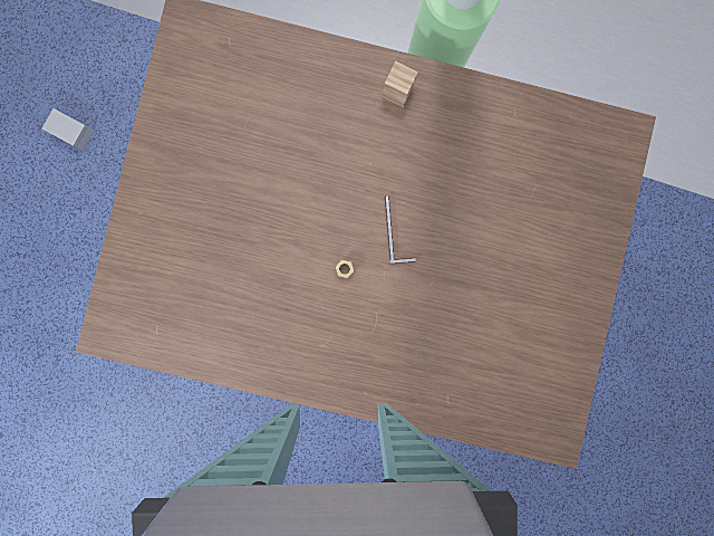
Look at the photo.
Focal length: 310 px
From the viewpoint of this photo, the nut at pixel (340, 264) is 36.7 centimeters away.
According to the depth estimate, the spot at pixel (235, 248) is 37.5 centimeters from the camera.
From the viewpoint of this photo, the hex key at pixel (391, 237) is 37.4 centimeters away.
